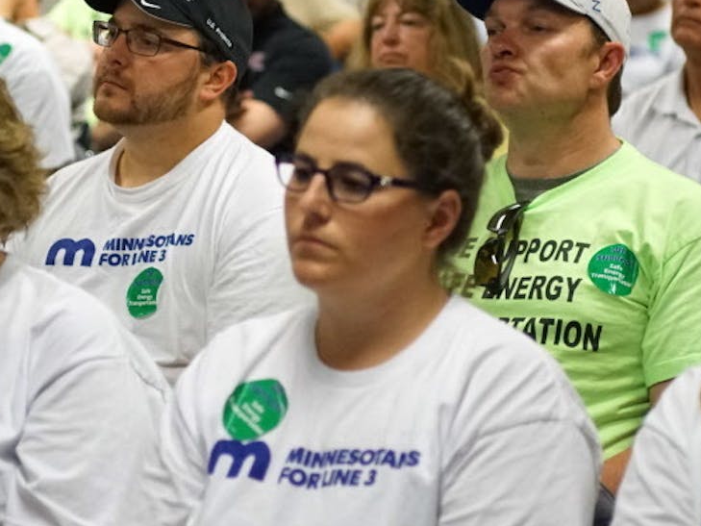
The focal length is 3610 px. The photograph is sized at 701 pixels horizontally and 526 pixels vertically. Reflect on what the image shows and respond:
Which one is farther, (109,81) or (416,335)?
(109,81)

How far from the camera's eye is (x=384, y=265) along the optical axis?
4.27 meters

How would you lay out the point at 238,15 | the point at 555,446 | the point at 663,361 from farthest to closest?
the point at 238,15 → the point at 663,361 → the point at 555,446

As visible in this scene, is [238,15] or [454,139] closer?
[454,139]

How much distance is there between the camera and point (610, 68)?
6.30 meters

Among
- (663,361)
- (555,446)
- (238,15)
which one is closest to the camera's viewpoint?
(555,446)

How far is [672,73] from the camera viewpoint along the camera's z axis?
378 inches

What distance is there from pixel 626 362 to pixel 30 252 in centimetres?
131

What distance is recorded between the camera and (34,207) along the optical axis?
499cm

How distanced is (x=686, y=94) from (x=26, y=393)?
4.93 m

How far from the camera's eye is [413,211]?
14.2 feet

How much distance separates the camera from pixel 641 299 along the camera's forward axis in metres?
5.69

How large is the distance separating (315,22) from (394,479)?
1043cm

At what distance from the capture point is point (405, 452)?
4.09 m

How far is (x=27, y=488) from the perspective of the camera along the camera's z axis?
4560 mm

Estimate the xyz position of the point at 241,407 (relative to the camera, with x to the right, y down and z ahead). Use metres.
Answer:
(-0.13, 0.17, 4.37)

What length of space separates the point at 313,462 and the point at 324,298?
227mm

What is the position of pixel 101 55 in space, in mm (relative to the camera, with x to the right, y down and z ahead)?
(-459, -382, 6650)

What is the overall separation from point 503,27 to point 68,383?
1.83 m

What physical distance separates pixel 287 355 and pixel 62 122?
5.78 metres

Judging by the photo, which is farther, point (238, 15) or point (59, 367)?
point (238, 15)

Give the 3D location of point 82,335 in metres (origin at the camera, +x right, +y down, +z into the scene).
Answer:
(-0.35, 0.09, 4.71)

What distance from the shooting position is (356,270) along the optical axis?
4246 millimetres
